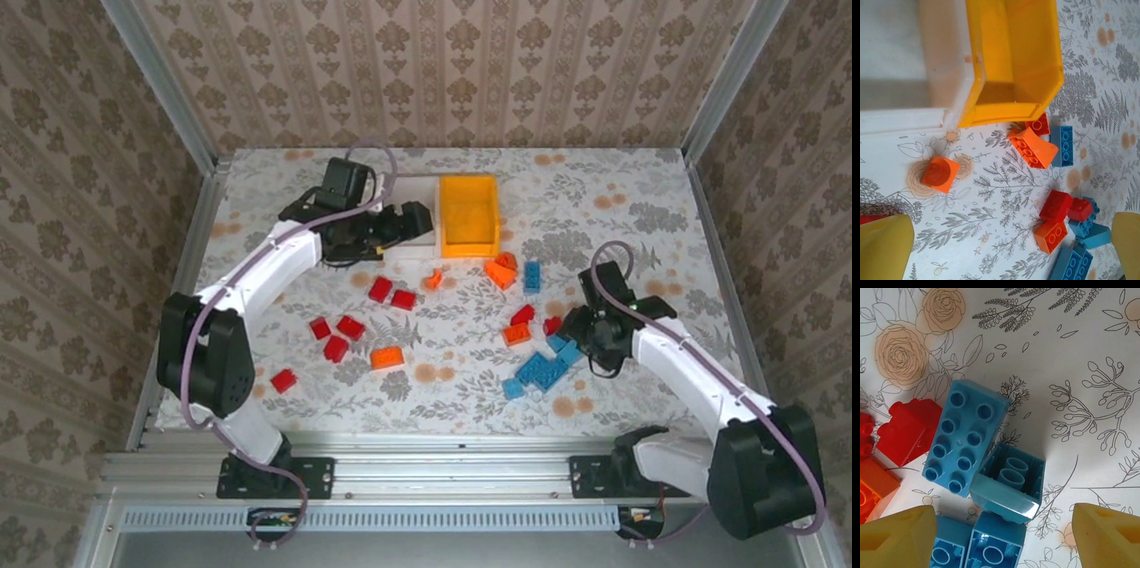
Along the gripper's pointing direction, would the orange-yellow bin near (1013,58) lie beyond a 0.4 m advance? No
Left or right: which way must the jaws travel to line up with the white bin near (879,58)? left
State the up/down offset of the orange-yellow bin near (1013,58) from the gripper's pointing line in the gripper's frame. I need it in m. Roughly is fine. Count up as positive. 0.04
How far is the white bin near (879,58) in front of your fingers, counting only the direction they point? I need it in m. Roughly is fine. 0.15
